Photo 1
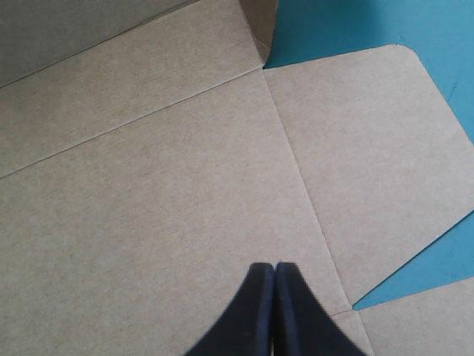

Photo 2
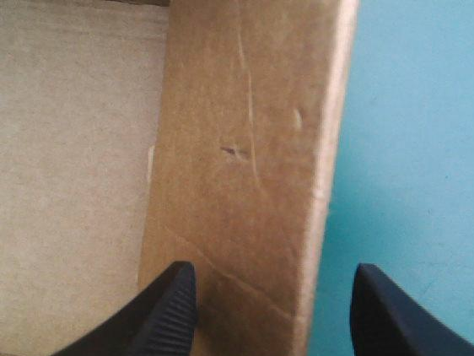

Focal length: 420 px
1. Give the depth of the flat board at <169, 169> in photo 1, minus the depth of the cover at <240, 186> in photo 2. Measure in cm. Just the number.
18.5
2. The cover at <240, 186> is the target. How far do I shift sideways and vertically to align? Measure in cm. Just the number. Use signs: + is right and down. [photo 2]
(-0.9, -3.3)
